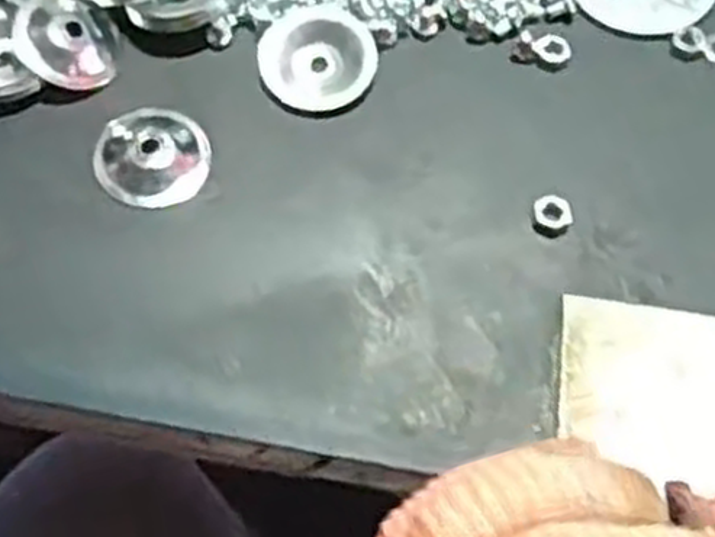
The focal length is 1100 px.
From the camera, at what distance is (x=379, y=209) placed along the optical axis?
314 mm

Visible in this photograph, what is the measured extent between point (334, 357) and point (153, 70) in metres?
0.109

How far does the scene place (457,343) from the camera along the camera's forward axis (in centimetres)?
29.9

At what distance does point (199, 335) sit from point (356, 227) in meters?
0.055

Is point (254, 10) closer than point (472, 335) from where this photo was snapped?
No

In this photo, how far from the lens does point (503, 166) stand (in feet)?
1.064

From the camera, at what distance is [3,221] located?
308 mm

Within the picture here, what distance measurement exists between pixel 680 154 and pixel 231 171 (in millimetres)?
132

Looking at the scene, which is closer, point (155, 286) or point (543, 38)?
point (155, 286)

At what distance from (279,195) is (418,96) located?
55 millimetres

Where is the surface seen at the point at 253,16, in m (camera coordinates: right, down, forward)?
(-0.033, -0.079, 0.341)

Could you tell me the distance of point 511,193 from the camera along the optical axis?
1.050 ft

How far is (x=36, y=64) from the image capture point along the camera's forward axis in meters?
0.318

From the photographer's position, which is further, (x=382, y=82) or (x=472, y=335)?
(x=382, y=82)

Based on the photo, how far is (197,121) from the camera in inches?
12.75

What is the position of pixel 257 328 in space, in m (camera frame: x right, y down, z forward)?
(-0.027, 0.016, 0.293)

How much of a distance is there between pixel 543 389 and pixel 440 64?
0.351ft

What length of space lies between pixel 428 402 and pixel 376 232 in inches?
2.00

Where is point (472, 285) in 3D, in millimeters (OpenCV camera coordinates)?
(31, 4, 306)

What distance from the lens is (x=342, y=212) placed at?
313mm

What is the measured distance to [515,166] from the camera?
324mm
